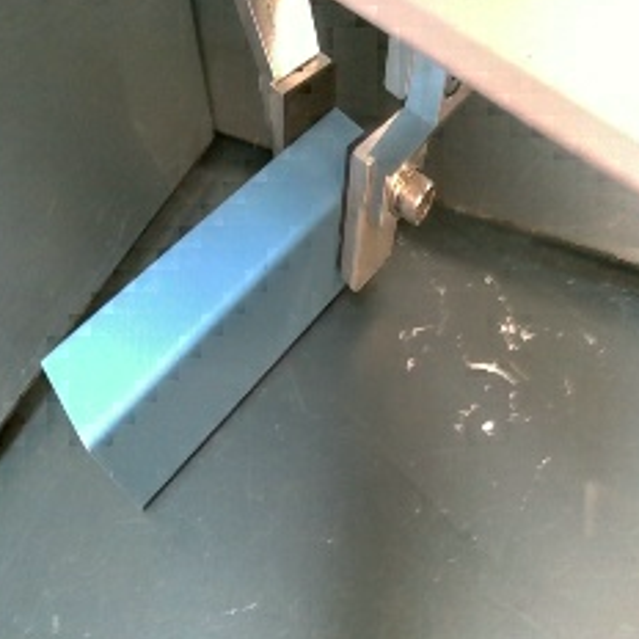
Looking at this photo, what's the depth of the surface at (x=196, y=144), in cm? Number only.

18.4

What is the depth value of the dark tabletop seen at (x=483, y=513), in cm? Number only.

11.8

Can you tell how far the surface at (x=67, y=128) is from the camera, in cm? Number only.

14.9

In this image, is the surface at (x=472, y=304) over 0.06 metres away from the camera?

yes

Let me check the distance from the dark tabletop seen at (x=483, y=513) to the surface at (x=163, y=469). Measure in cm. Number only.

8.9

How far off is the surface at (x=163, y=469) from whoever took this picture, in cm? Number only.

12.1

